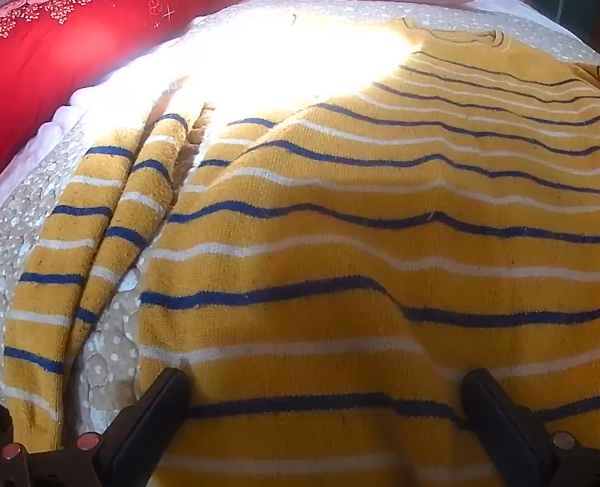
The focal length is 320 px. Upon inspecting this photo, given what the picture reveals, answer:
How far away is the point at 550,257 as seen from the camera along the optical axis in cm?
11.3

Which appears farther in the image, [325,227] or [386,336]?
[325,227]

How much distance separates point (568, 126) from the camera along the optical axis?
172 mm

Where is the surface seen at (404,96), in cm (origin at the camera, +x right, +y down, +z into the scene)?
(6.9, -10.3, 19.8)

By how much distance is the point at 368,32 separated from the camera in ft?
1.117

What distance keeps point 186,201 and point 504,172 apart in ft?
0.565

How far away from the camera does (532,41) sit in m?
0.359

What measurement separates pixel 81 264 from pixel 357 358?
147mm

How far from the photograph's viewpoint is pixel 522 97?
0.651 ft

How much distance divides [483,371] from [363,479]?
0.172 feet

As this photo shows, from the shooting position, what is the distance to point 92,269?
0.146 metres

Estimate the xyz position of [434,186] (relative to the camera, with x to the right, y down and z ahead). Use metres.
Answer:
(0.062, -0.028, 0.141)

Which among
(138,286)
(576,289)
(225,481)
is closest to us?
(225,481)

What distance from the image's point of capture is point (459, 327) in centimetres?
10.5

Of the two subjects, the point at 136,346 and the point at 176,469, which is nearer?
the point at 176,469

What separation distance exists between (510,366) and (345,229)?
0.085m

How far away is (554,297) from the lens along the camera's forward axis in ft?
0.335

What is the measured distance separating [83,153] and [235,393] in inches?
10.43

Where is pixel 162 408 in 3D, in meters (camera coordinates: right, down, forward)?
(-0.044, 0.050, 0.085)

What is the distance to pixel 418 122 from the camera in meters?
0.177

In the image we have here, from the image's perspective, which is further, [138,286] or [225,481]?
[138,286]

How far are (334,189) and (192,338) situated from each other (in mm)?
88

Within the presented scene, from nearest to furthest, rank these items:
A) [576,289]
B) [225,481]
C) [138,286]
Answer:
1. [225,481]
2. [576,289]
3. [138,286]
